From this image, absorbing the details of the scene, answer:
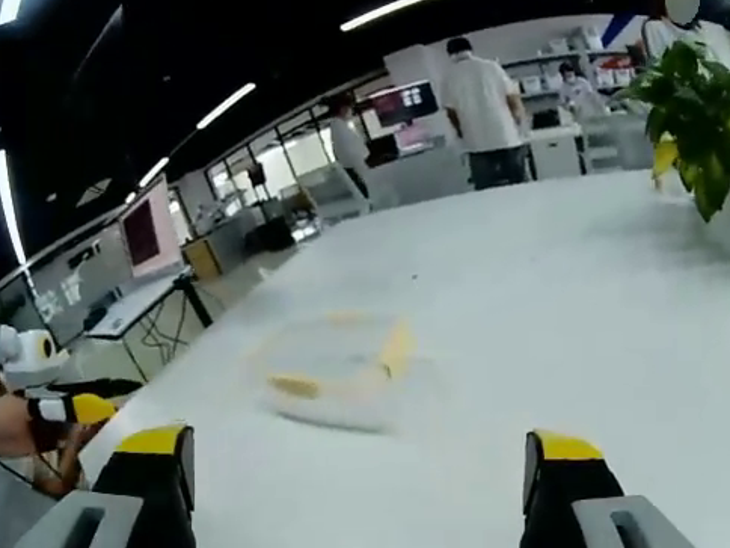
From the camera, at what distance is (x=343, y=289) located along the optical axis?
64.6cm

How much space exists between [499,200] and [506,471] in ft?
2.685

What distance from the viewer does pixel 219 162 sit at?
17.661ft

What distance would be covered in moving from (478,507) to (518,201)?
31.32 inches

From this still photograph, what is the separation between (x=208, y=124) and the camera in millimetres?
4802

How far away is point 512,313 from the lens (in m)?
0.379

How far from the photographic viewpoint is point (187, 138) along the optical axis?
451.5cm

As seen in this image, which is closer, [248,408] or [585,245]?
[248,408]

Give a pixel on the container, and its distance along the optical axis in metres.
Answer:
[337,372], 0.397 metres

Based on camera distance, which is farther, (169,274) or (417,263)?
(169,274)

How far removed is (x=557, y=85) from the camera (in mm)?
3805

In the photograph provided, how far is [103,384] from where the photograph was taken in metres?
0.292

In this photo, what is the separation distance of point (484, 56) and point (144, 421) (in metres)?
5.863

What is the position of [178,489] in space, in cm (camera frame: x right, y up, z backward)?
(-5.0, -5.8, -6.1)

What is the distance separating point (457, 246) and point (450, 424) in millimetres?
444

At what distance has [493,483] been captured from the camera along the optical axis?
190 millimetres

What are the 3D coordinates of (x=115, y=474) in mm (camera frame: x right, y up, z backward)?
(-71, -56, -56)
